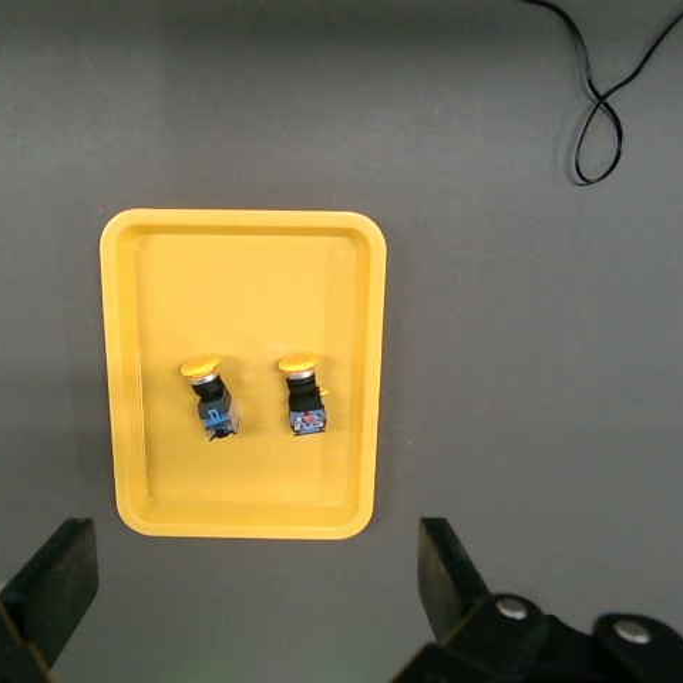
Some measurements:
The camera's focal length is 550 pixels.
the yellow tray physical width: 27cm
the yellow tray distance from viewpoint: 55cm
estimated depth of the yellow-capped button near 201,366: 53cm
